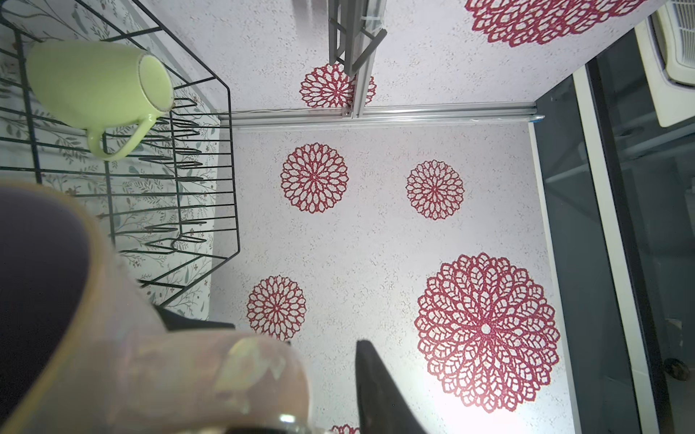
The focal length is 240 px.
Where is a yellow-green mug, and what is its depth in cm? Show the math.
Pixel: (102, 85)
Edge pixels: (61, 121), (132, 47)
Size in pixels = sqrt((132 - 61)**2 + (121 - 47)**2) = 103 px
Physical size ~ 11.0 cm
Depth = focal length * physical size / size in pixels = 240 * 11.0 / 103 = 25.6 cm
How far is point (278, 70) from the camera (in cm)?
59.5
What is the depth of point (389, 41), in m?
0.510
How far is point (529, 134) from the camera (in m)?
0.731
